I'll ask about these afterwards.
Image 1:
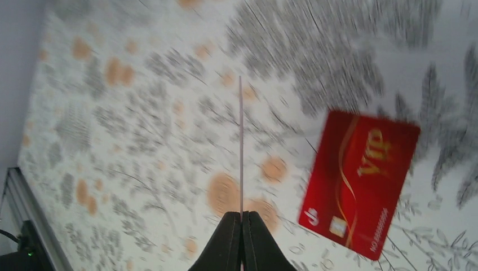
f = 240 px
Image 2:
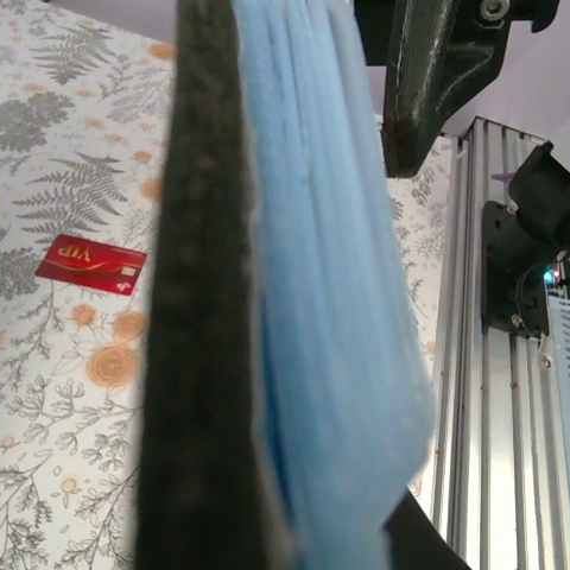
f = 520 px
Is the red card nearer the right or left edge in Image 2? left
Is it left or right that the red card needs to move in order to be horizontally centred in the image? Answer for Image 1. left
